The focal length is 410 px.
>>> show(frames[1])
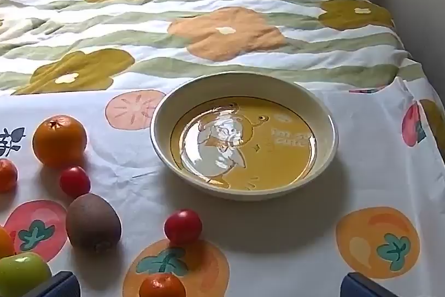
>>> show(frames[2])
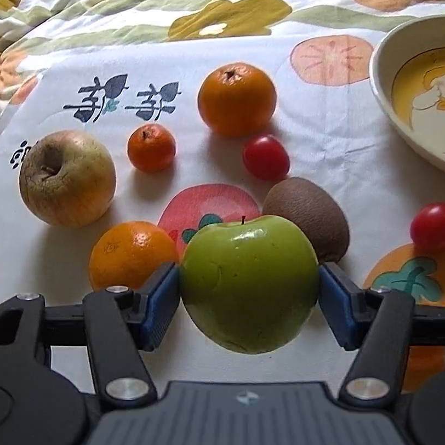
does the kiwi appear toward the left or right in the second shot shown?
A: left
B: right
B
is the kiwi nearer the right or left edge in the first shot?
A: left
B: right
A
